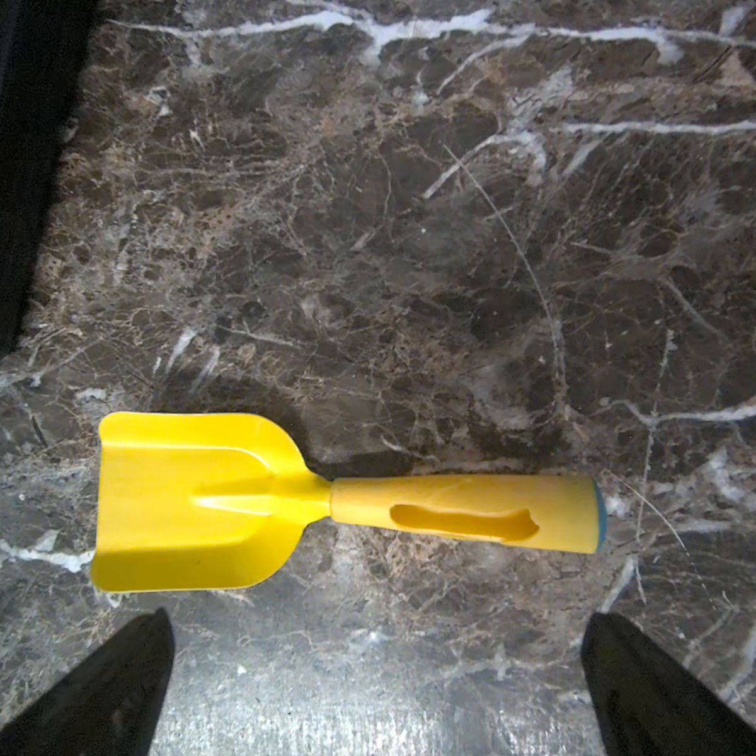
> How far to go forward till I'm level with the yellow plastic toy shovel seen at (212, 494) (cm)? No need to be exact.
About 8 centimeters, forward only.
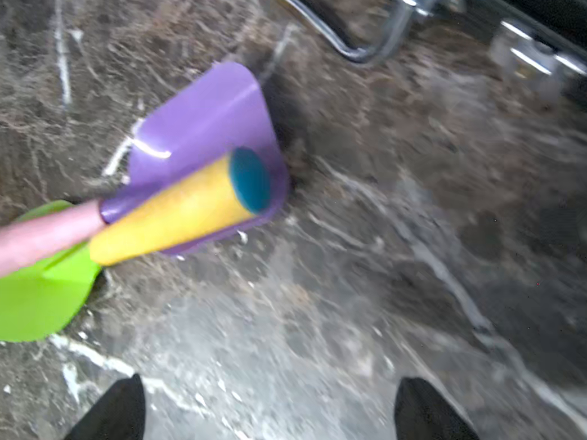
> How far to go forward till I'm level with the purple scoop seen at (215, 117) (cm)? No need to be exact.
About 11 centimeters, forward only.
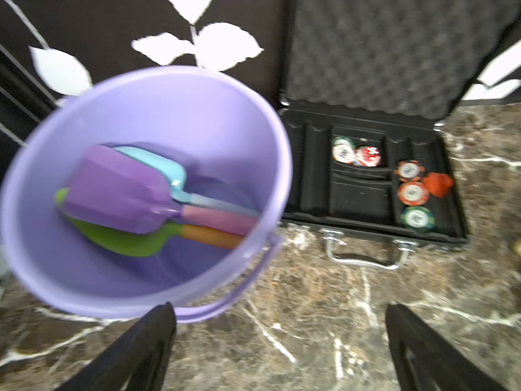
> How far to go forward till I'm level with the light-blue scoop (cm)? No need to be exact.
About 17 centimeters, forward only.
